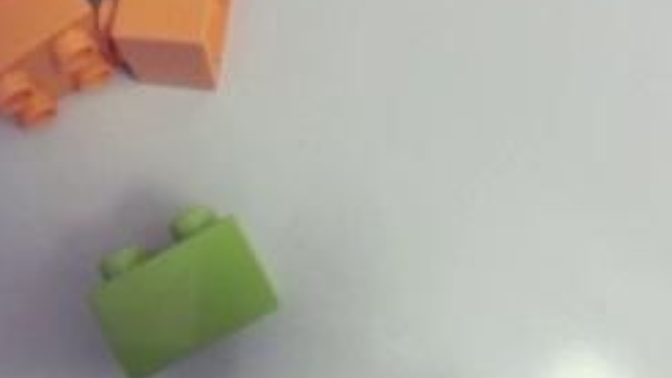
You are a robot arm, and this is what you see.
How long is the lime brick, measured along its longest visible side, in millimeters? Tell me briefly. At its longest, the lime brick measures roughly 31 mm.
